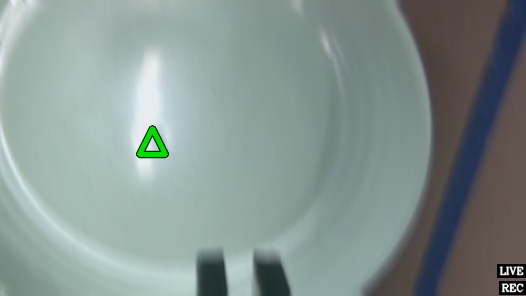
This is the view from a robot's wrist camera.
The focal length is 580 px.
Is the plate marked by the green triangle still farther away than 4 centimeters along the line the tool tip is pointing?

Yes

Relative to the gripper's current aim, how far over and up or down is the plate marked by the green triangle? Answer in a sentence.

Aligning the claw with the plate marked by the green triangle in the end effector's frame takes 3 centimeters left and 3 centimeters up.

